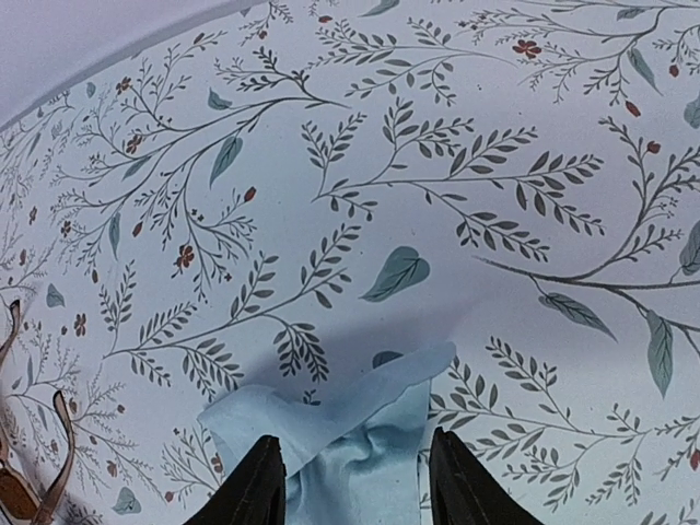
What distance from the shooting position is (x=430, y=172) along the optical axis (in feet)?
0.55

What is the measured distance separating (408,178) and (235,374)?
126mm

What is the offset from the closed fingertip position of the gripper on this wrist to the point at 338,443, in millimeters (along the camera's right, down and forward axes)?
(-7, 23, 48)

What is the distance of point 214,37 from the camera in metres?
0.23

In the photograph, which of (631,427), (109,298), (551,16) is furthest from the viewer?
(109,298)

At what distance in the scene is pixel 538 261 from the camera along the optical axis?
0.15 meters

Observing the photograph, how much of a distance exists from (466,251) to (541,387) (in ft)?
0.22

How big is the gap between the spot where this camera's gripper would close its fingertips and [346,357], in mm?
68

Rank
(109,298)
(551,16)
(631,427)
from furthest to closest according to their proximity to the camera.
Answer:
(109,298)
(551,16)
(631,427)

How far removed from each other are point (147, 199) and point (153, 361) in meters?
0.10

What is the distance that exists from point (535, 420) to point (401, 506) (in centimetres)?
6.9

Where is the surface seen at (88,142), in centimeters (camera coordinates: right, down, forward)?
(-21.8, -9.7, 24.5)

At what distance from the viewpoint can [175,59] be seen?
0.23 meters

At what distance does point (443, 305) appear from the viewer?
0.15 m

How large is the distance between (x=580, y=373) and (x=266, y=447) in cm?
12.8

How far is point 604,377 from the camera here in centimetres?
12.9

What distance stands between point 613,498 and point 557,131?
0.571 feet

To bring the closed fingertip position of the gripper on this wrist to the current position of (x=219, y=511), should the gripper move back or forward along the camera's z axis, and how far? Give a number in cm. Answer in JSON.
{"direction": "back", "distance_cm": 3.6}

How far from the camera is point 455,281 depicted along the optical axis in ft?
0.51

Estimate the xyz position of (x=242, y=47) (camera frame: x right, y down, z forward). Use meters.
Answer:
(-0.073, -0.142, 0.215)

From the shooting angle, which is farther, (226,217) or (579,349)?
(226,217)

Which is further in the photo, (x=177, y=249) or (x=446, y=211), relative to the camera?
(x=177, y=249)

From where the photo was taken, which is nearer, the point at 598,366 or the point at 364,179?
the point at 598,366

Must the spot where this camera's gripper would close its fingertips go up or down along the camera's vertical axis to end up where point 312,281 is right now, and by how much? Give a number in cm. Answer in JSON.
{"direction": "up", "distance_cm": 4.2}

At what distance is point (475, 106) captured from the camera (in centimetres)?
16.6

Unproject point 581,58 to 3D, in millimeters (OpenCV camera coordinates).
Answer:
(125, -110, 156)

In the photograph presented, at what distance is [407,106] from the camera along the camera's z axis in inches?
6.91
